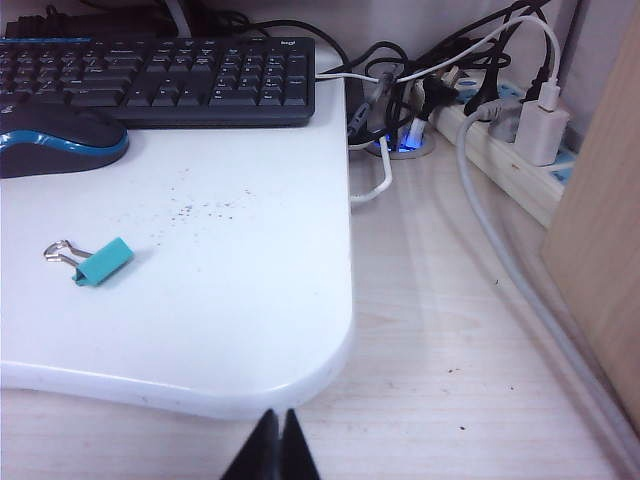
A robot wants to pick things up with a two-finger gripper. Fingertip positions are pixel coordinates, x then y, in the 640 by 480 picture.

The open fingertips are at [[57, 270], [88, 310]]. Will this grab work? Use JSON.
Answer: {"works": false, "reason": "slips"}

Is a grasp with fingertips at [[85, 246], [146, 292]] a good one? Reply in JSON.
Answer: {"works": true}

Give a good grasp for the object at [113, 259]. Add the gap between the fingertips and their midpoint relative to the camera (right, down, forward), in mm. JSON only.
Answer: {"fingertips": [[67, 294], [141, 249]], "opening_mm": 41, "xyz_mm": [-110, 16, 229]}

